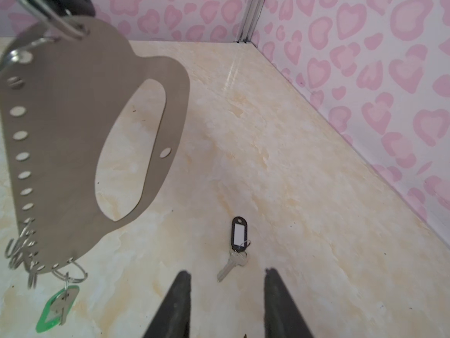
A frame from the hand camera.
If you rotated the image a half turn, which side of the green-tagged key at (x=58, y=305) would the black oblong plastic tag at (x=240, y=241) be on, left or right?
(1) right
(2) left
(2) left
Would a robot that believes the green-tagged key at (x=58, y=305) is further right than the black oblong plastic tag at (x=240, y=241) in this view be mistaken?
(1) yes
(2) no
(1) yes
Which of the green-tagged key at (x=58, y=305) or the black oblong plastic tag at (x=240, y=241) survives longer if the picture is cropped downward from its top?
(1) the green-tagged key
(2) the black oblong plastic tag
(1) the green-tagged key
